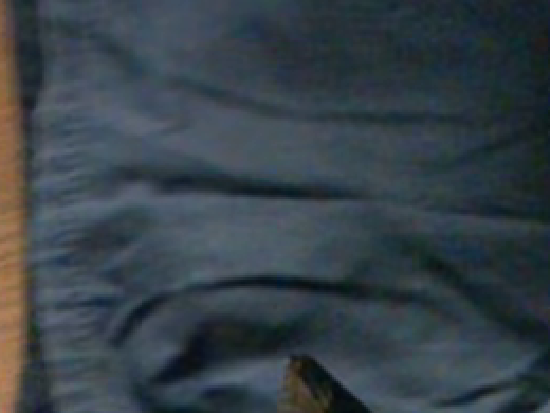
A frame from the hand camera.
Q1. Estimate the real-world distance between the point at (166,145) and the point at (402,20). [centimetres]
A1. approximately 7.4 centimetres

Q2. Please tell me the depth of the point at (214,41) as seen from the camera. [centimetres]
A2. approximately 18.0 centimetres

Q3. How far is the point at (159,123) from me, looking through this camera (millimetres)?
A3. approximately 184 millimetres

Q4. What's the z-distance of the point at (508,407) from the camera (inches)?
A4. approximately 10.6 inches

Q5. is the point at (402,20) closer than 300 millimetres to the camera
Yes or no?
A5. yes

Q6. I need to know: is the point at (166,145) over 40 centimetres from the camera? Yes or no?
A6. no

